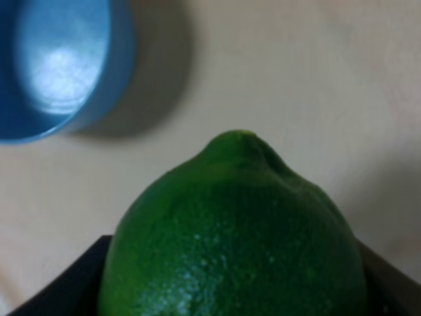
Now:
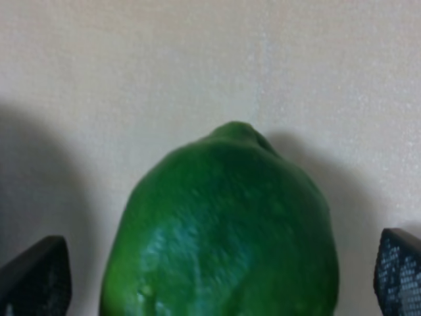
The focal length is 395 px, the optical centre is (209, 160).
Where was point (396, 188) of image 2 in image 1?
out of view
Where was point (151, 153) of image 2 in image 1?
out of view
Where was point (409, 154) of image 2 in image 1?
out of view
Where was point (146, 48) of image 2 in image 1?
out of view
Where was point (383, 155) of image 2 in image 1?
out of view
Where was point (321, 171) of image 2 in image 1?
out of view
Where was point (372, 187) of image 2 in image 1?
out of view
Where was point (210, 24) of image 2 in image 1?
out of view
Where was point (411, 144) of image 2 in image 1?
out of view
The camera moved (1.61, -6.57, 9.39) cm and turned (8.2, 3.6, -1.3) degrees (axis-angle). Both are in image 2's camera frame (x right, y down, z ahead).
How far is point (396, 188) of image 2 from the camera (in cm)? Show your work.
Match in image 1: out of view, so can't triangulate
Depth ~ 13.9 cm
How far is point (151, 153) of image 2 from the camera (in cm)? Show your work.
Match in image 1: out of view, so can't triangulate
Depth ~ 14.9 cm
